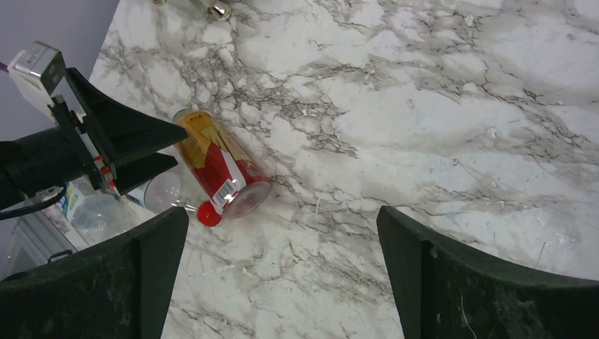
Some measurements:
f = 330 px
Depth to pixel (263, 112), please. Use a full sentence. In camera coordinates, pixel (263, 112) has a depth of 17.4 inches.
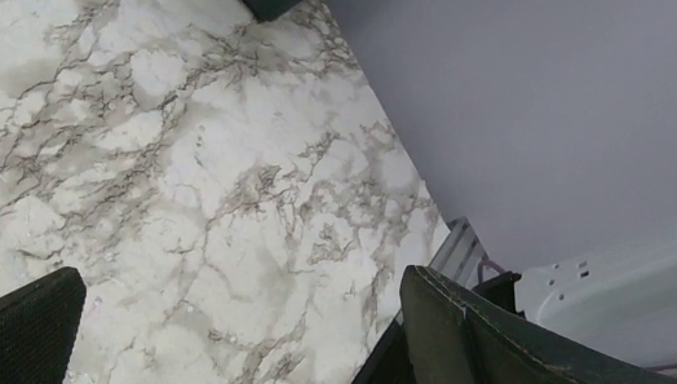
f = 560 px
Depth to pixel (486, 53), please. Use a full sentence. In camera coordinates, pixel (486, 53) has a depth of 30.9 inches.
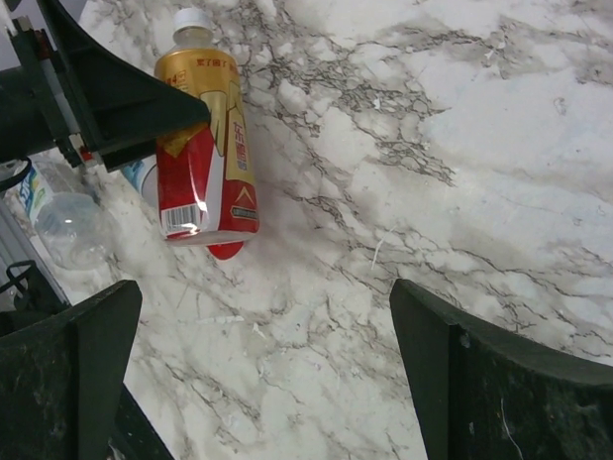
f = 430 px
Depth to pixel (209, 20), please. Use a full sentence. In camera coordinates, pixel (209, 20) has a depth of 13.1 inches.
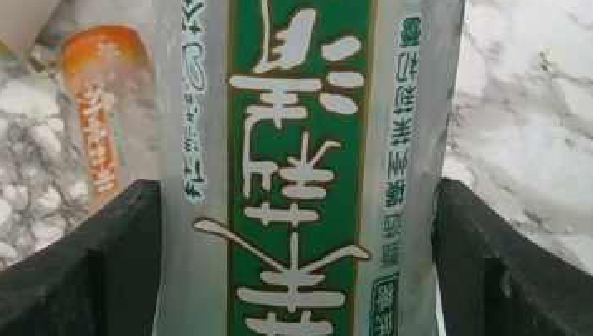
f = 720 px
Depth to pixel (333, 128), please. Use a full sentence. In camera coordinates, pixel (333, 128) has a depth of 4.3 inches.
